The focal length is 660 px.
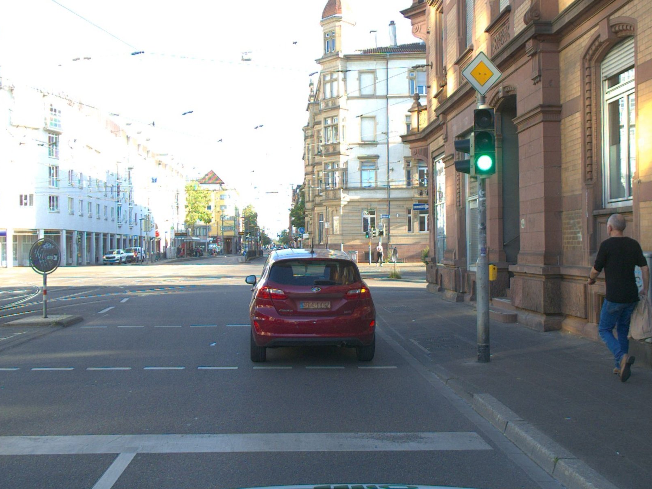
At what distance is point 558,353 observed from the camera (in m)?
8.82

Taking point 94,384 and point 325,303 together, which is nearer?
point 94,384

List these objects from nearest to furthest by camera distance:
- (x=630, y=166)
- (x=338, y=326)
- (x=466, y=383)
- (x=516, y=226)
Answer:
(x=466, y=383) < (x=338, y=326) < (x=630, y=166) < (x=516, y=226)

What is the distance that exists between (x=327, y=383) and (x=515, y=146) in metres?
7.82

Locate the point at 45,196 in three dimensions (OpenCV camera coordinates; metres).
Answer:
(-26.68, -4.37, 62.85)

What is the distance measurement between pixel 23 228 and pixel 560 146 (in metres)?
59.3

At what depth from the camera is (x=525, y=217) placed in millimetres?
11629

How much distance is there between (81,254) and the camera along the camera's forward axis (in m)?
71.5

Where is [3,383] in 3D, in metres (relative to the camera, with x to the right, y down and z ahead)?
(-3.61, 1.48, 7.40)

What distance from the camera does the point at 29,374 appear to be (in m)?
7.95

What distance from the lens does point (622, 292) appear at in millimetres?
6958

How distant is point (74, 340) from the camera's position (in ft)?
35.4

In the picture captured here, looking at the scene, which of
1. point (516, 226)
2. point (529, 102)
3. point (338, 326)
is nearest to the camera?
point (338, 326)

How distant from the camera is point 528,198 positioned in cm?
1155

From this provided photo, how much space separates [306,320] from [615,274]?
357 cm

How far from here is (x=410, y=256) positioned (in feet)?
192

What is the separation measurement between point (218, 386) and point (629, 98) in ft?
22.1

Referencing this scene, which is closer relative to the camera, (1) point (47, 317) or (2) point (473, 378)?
(2) point (473, 378)

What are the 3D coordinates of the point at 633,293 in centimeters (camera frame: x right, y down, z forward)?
(325, 49, 694)

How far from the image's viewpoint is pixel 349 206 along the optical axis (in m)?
59.1

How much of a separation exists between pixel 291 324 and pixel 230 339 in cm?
318

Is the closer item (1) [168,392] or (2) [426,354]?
(1) [168,392]

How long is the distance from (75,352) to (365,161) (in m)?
50.7
